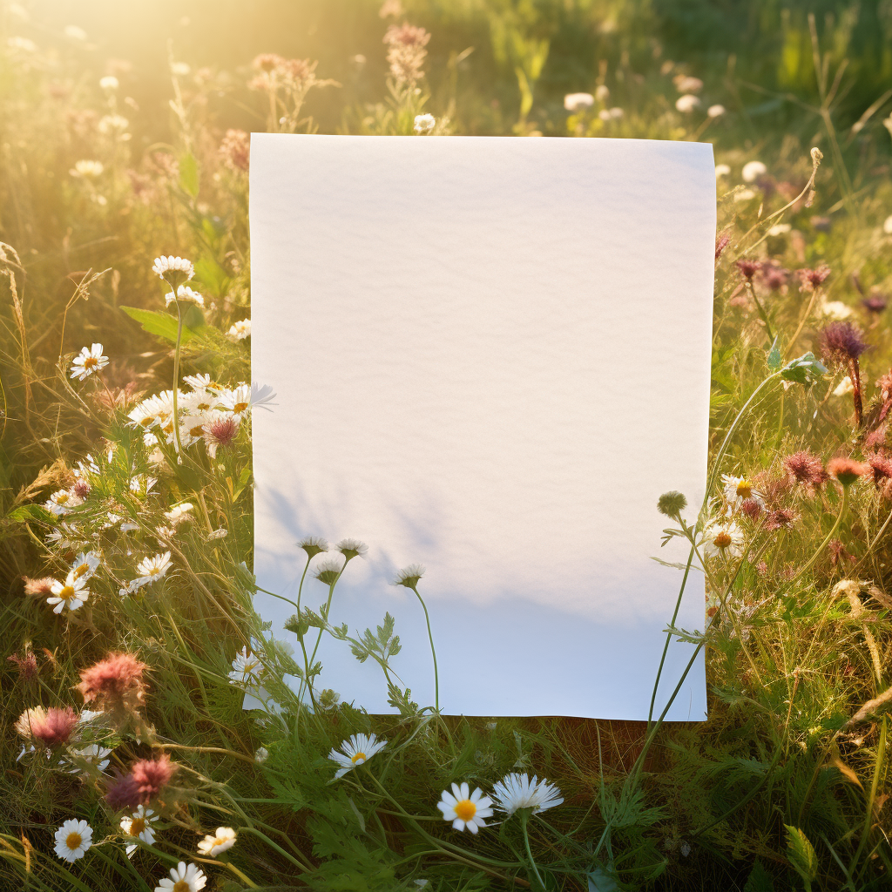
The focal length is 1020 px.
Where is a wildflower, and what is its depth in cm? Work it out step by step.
Position in the image: (114, 683)
Edges: (77, 686), (143, 680)
Size in the image = sqrt((143 - 77)^2 + (686 - 680)^2) = 66 px
Physical size ≈ 2.9 cm
Depth = focal length * physical size / size in the image = 1020 * 2.9 / 66 = 44.8 cm
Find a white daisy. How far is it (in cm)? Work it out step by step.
Position in the image: (525, 794)
Edges: (492, 791), (563, 796)
Size in the image = sqrt((563 - 492)^2 + (796 - 791)^2) = 71 px
Physical size ≈ 3.4 cm
Depth = focal length * physical size / size in the image = 1020 * 3.4 / 71 = 48.8 cm
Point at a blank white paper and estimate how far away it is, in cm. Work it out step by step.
Position in the image: (487, 406)
Edges: (447, 138), (531, 713)
Size in the image = sqrt((531 - 447)^2 + (713 - 138)^2) = 581 px
Physical size ≈ 36.2 cm
Depth = focal length * physical size / size in the image = 1020 * 36.2 / 581 = 63.6 cm
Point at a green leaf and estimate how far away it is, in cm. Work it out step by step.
Position in the image: (158, 324)
Edges: (120, 307), (191, 338)
Size in the image = sqrt((191 - 120)^2 + (338 - 307)^2) = 77 px
Physical size ≈ 4.9 cm
Depth = focal length * physical size / size in the image = 1020 * 4.9 / 77 = 64.9 cm
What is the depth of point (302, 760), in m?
0.49
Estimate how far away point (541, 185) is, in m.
0.64
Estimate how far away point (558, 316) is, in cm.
63.8
